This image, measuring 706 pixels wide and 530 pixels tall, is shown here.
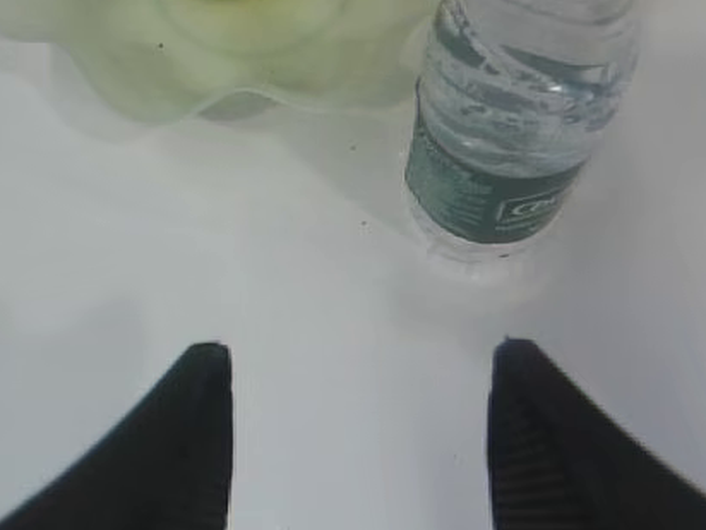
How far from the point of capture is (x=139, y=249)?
0.330 metres

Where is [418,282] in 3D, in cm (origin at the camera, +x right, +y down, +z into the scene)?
(2.5, 0.6, 32.5)

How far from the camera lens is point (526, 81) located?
216mm

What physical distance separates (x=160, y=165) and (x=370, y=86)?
0.307 ft

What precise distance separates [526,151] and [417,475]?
12.4 cm

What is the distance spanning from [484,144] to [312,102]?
0.079 m

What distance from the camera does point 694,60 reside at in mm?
364

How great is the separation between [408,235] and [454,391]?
6.3 centimetres

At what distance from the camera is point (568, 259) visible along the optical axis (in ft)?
1.082

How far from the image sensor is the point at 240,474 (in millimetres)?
300

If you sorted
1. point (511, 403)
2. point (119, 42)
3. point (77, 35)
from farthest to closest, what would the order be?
point (119, 42) > point (77, 35) > point (511, 403)

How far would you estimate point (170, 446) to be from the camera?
0.091 metres

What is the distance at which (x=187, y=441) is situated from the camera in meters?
0.095

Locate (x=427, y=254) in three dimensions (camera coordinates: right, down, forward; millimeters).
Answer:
(29, -4, 330)

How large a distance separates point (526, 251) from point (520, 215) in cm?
5.4

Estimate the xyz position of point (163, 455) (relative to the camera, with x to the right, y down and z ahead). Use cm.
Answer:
(-2.0, 1.9, 8.9)

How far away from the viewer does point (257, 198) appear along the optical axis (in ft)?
1.110

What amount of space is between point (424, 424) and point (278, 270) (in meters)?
0.079

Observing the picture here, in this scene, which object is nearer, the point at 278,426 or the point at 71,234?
the point at 278,426

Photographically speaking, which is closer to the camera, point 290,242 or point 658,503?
point 658,503

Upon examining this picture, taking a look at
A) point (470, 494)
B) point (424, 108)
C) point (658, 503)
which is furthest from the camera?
point (470, 494)

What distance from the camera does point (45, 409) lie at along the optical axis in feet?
1.010

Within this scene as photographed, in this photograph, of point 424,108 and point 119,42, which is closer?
point 424,108
